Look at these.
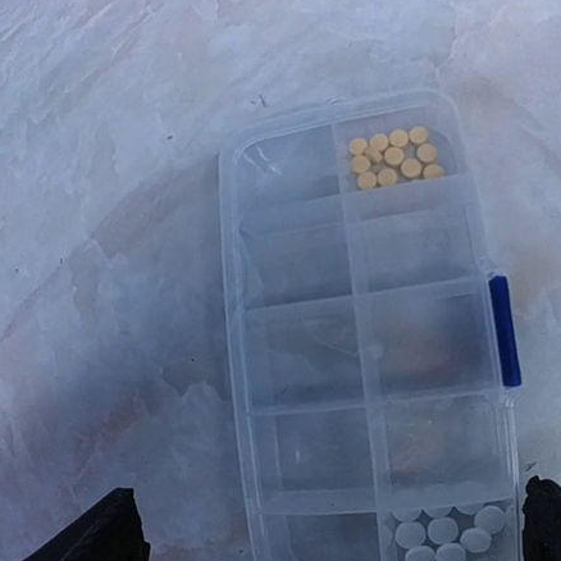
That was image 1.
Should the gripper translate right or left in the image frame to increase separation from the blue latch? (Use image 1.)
left

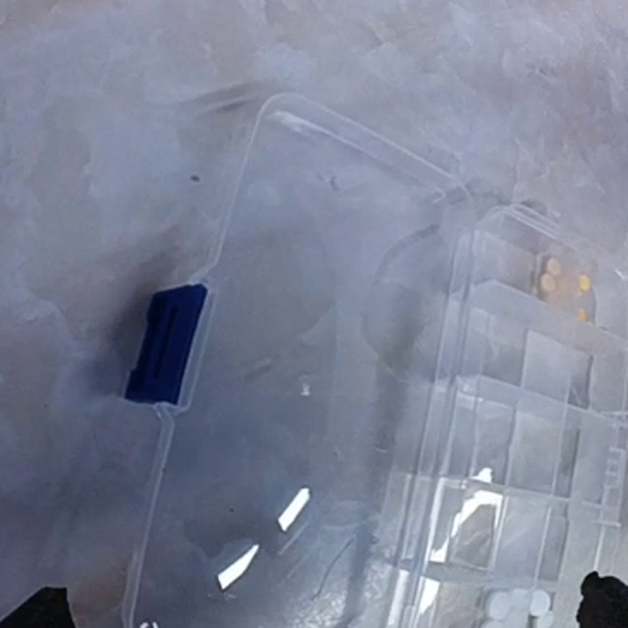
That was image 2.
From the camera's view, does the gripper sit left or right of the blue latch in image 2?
right

